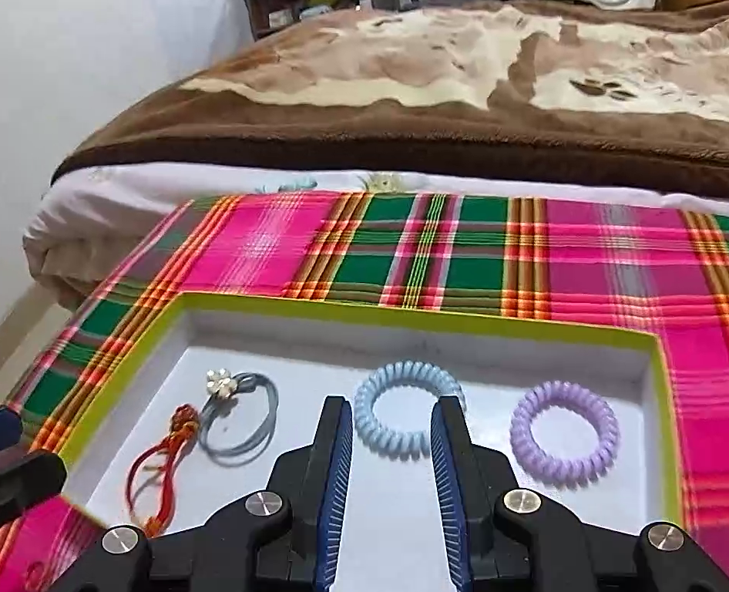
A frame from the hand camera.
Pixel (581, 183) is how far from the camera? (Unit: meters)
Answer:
about 0.446 m
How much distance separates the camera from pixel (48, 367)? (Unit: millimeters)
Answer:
about 300 mm
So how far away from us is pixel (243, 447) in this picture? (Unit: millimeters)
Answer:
about 229 mm
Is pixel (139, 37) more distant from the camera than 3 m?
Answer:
no
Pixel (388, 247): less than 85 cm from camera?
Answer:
yes
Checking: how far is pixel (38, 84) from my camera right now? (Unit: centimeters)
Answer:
about 116.3 cm
